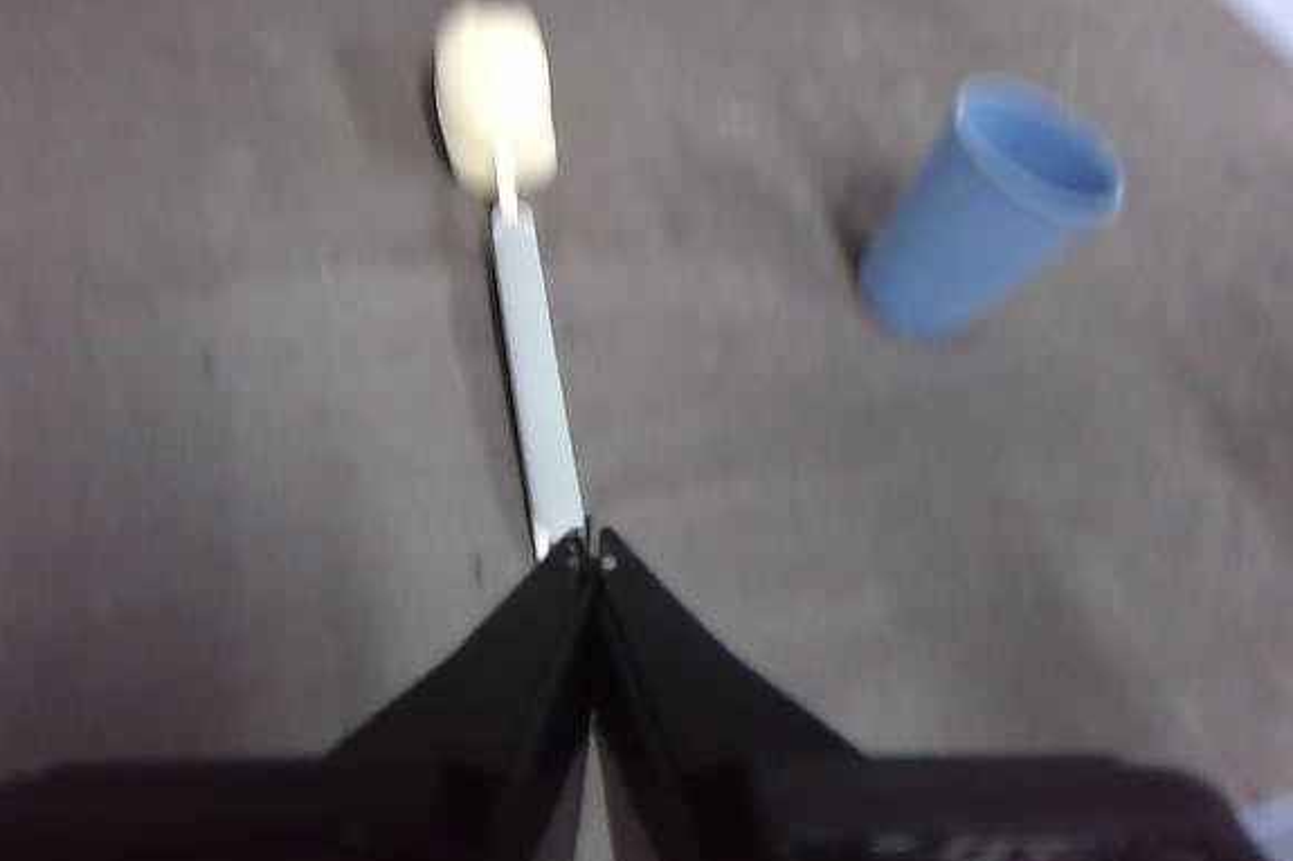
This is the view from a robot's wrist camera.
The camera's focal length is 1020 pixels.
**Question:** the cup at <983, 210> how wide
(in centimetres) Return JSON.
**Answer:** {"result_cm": 6.9}

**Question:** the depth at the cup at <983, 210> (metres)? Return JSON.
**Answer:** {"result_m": 0.444}

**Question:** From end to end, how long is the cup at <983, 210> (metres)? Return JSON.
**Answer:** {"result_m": 0.122}

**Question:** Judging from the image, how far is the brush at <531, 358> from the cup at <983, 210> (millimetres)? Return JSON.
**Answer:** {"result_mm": 209}

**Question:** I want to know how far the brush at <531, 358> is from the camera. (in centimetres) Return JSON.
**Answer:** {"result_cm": 39.5}

